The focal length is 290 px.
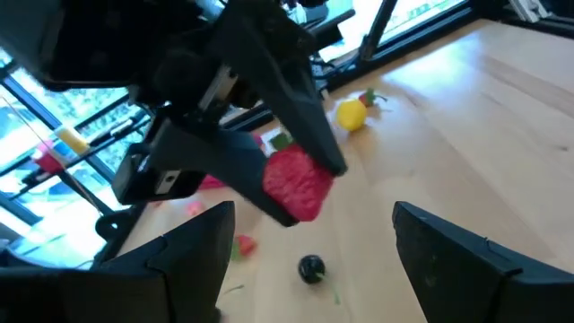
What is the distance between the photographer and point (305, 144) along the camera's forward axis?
4.72 inches

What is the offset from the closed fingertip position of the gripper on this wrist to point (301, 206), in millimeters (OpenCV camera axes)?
(-5, -2, 7)

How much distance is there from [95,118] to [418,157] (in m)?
3.03

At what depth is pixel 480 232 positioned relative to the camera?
0.23 meters

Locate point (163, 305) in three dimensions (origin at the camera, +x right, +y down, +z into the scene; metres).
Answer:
(-0.025, 0.028, 0.058)

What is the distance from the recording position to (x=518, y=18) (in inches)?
16.85

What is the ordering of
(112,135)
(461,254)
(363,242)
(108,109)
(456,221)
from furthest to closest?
(108,109) > (112,135) > (363,242) > (456,221) > (461,254)

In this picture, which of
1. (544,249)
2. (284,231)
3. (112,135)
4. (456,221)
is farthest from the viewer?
(112,135)

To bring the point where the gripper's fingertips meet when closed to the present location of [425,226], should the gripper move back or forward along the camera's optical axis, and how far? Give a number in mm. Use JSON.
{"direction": "back", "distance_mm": 26}

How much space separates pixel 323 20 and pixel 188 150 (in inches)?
28.99

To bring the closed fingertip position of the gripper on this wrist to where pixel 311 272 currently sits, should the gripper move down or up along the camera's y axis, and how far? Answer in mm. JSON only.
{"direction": "down", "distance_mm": 75}

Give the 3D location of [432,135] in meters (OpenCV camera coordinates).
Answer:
(0.167, -0.035, 0.338)

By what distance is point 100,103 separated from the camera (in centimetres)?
267.8

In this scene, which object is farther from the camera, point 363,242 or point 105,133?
point 105,133

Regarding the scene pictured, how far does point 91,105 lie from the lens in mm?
2710

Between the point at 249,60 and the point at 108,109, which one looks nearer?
the point at 249,60

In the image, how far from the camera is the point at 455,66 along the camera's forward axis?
0.43m

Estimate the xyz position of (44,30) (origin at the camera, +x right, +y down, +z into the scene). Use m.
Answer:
(-0.089, -0.048, 0.104)

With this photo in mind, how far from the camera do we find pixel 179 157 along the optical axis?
0.15 metres

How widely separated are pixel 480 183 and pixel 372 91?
0.24m

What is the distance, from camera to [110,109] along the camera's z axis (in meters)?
2.62

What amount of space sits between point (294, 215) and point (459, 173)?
226 mm

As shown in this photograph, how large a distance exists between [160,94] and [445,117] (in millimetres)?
329

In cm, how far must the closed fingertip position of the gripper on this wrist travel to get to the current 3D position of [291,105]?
4.5

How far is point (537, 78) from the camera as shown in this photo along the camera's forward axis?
32.5 cm

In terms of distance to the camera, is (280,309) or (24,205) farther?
(24,205)

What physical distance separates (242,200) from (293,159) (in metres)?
0.32
